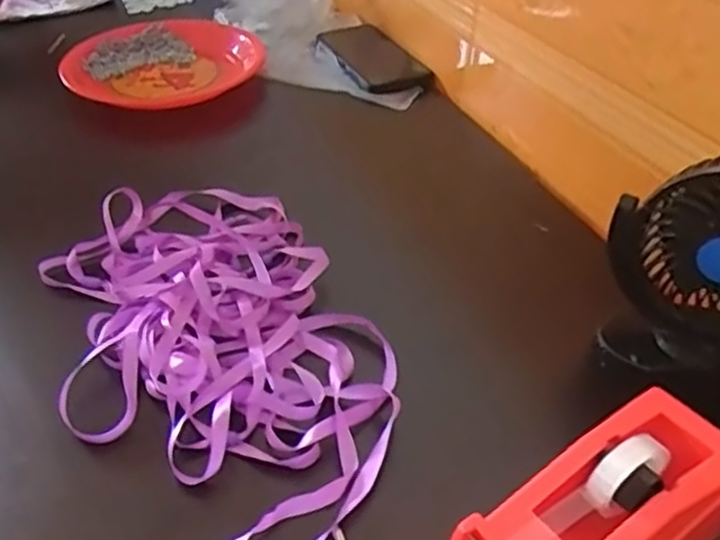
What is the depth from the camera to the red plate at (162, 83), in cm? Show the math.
Edges: (59, 78), (266, 52)
Physical size across the line of sight ≈ 24.9 cm
Size in the image = √((266 − 59)² + (78 − 52)²) = 209 px
Focal length ≈ 730 px
Distance from the camera = focal length × physical size ÷ size in the image = 730 × 24.9 ÷ 209 = 87.0 cm
